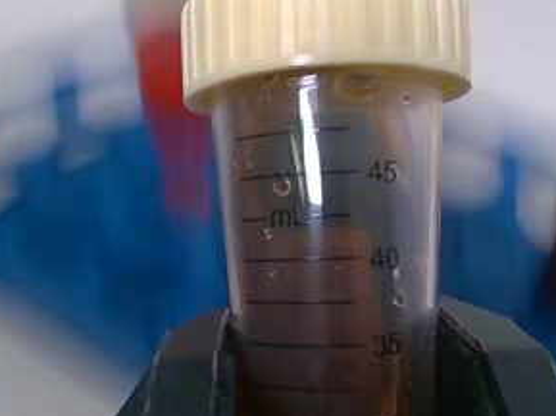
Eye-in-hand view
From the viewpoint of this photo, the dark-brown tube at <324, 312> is 3.1 inches away.
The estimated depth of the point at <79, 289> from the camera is 9.0 inches.
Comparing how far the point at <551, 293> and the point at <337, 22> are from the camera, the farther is the point at <551, 293>.
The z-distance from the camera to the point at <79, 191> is 10.0 inches.
